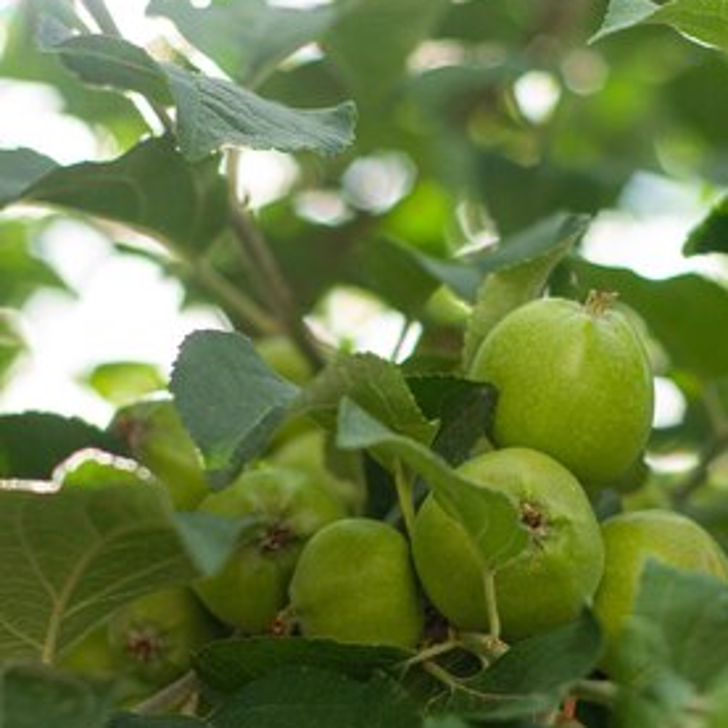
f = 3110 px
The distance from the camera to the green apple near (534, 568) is 63.2 cm.
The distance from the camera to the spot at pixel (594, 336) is 65.9 cm.
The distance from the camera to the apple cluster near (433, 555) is 63.7 cm.
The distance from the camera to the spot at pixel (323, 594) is 65.2 cm.
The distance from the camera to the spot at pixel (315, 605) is 65.3 cm.
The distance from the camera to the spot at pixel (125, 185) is 75.6 cm.
